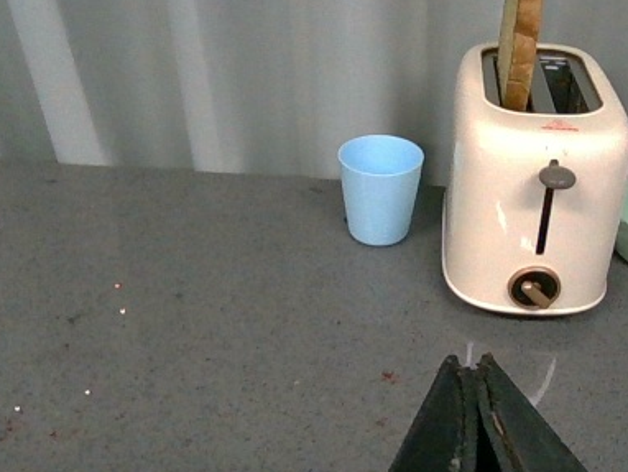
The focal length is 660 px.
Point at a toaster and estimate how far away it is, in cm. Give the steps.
Pixel: (538, 178)
Endpoints: (450, 170), (625, 188)
Size in the image = sqrt((625 - 450)**2 + (188 - 170)**2) = 176 px
True size ~ 12.8 cm
Distance from the camera = focal length * true size / size in the image = 660 * 12.8 / 176 = 48.0 cm
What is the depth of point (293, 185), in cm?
71.2
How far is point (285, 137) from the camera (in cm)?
72.7
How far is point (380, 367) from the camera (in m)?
0.486
